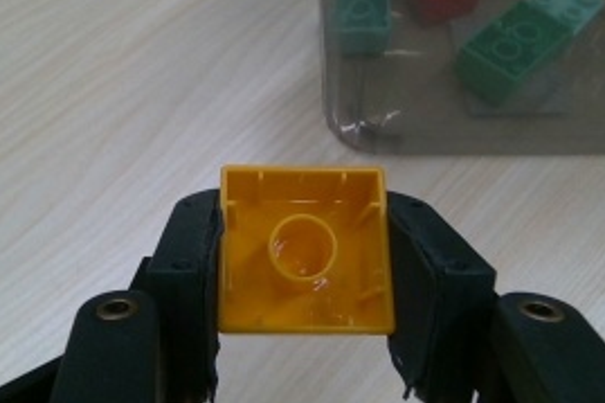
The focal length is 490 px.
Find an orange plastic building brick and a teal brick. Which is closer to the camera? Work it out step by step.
Orange plastic building brick: pixel (304, 246), depth ≈ 9.5 cm
Teal brick: pixel (525, 37), depth ≈ 15.9 cm
Compare the depths: 9.5 < 15.9
Answer: orange plastic building brick
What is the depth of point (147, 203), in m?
0.248
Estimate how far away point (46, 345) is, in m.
0.219
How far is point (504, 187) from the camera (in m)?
0.235
